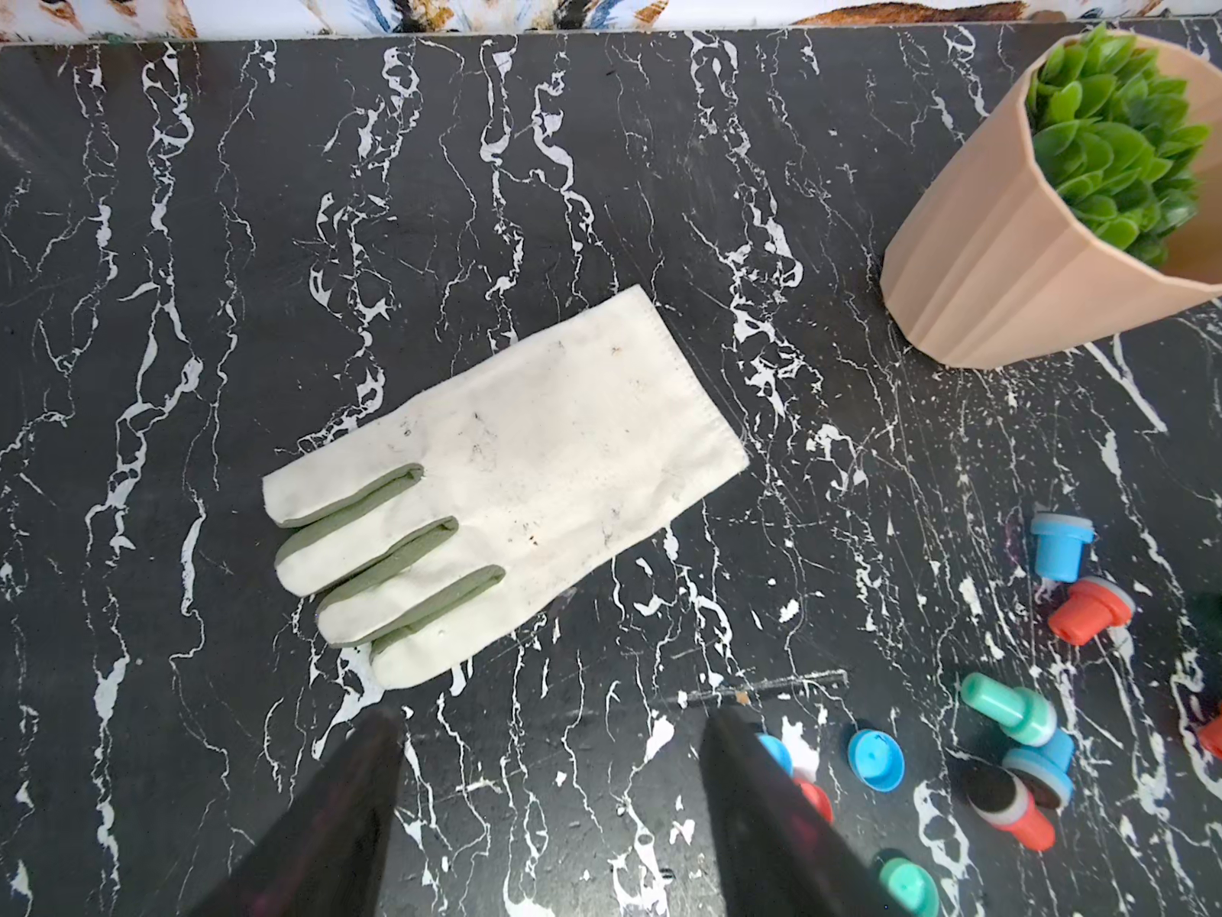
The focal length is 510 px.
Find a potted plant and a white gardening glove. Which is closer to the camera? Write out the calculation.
Potted plant: pixel (1119, 202), depth ~ 24.1 cm
White gardening glove: pixel (467, 504), depth ~ 28.5 cm
Compare the depths: 24.1 < 28.5
Closer to the camera: potted plant
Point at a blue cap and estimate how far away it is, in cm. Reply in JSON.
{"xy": [874, 756], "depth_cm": 27.2}
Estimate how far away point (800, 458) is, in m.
0.317
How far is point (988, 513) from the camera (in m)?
0.316
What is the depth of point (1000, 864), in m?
0.267
